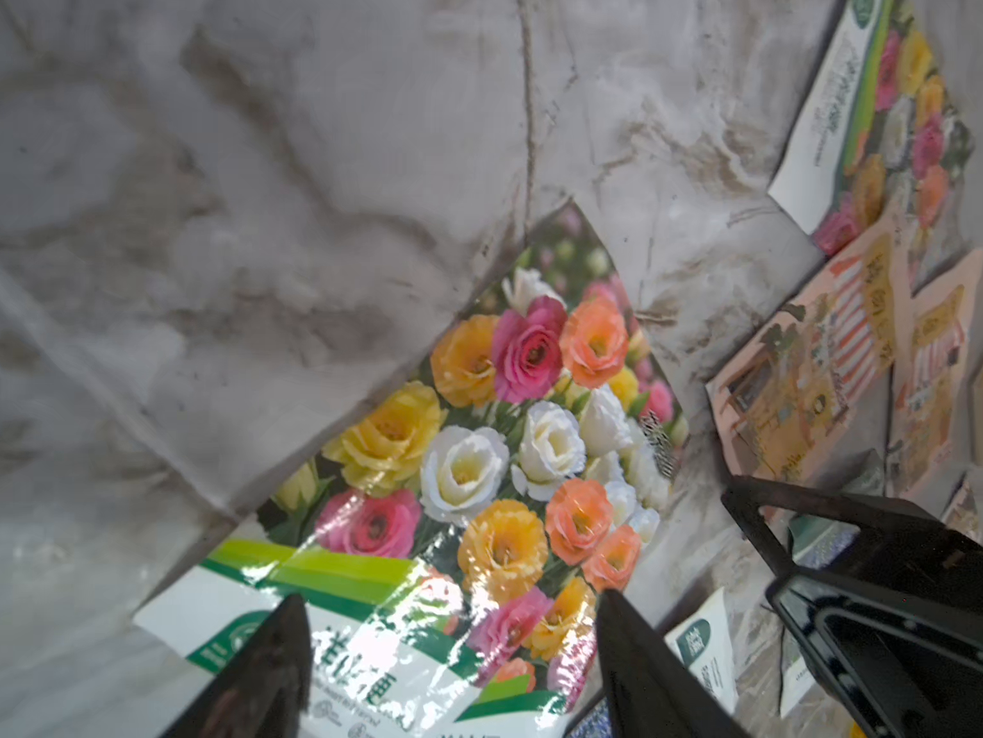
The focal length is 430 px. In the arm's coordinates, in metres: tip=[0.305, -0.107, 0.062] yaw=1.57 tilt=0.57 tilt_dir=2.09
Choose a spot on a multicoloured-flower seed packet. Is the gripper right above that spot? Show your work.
Multicoloured-flower seed packet: pixel (453, 531)
Spot straight below the gripper: (387, 518)
Error right in the picture ≈ 0.023 m
Error up in the picture ≈ -0.011 m
Picture right, in the arm's axes = (cos(yaw), sin(yaw)) = (cos(1.57), sin(1.57)) = (0.001, 1.000)
Picture up, in the arm's axes = (-sin(yaw), cos(yaw)) = (-1.000, 0.001)
Move = error right × picture right + error up × picture up = 0.023 × (0.001, 1.000) + (-0.011) × (-1.000, 0.001) = (0.011, 0.023) m
New position = tip + move = (0.305, -0.107) + (0.011, 0.023) = (0.316, -0.084) m
Length of the move = √(0.011² + 0.023²) = 0.025 m
Lined up (within 0.02 m)? 0.025 ≥ 0.02, so no
